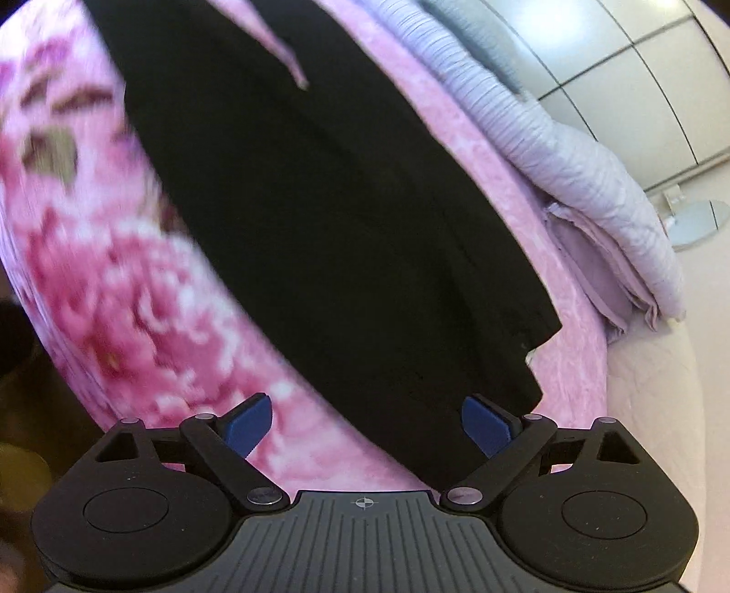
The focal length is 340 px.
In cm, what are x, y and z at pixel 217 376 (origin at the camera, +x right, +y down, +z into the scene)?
(-8.7, 4.0, 19.6)

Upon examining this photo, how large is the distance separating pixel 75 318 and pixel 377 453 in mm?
230

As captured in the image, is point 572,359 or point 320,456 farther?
point 572,359

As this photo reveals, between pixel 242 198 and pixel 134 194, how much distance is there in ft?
0.275

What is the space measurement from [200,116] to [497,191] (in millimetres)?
563

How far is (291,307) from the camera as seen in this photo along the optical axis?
9.43 inches

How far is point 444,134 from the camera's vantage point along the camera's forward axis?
1.822 feet

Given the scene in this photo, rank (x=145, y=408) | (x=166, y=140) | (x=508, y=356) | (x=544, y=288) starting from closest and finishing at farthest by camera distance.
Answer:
(x=145, y=408), (x=166, y=140), (x=508, y=356), (x=544, y=288)

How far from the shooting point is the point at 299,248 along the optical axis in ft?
0.849

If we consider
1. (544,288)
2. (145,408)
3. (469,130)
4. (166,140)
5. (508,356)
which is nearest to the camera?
(145,408)

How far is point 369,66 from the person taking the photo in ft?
1.529

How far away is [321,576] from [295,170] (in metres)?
0.297

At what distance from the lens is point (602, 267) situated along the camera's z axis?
2.378 feet

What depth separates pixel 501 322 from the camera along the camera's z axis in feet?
1.306

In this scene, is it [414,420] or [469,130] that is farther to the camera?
[469,130]

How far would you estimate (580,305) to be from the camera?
71.2cm

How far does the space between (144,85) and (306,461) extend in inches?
13.35

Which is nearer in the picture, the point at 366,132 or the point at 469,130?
the point at 366,132

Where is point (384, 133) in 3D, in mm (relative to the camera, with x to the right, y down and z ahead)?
(34, -230, 396)

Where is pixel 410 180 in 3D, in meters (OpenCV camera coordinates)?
(0.062, -0.158, 0.384)

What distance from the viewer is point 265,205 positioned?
0.251 meters

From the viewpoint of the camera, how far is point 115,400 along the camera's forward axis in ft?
0.502

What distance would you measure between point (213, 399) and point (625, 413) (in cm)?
81.4
